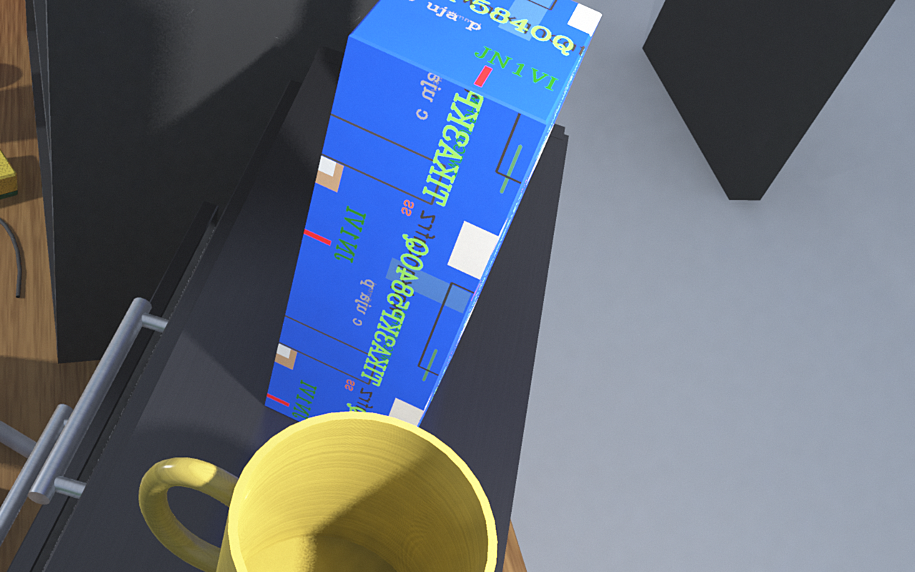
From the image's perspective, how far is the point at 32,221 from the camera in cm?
102.7

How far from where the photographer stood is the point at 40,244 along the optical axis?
1.011 metres

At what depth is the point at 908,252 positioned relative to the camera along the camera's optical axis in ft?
8.716

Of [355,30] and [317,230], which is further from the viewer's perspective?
[317,230]

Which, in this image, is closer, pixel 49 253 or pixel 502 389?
pixel 502 389

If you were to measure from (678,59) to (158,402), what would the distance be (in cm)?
253.3

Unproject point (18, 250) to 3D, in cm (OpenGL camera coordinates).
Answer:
(-43.0, 3.5, -99.4)

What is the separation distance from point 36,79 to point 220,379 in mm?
805

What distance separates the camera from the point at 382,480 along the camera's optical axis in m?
0.396

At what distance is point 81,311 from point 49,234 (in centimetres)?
16.0

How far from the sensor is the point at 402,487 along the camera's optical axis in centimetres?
39.4

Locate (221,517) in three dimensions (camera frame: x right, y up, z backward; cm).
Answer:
(-10.0, -9.8, -43.0)

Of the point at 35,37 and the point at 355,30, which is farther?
the point at 35,37

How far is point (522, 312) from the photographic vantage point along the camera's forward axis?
55.5 cm

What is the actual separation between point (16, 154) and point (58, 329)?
0.931ft

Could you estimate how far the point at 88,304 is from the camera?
87.9cm

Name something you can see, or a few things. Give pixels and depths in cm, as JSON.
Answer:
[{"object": "box", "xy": [418, 194], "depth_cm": 35.5}]

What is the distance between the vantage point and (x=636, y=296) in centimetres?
226.9
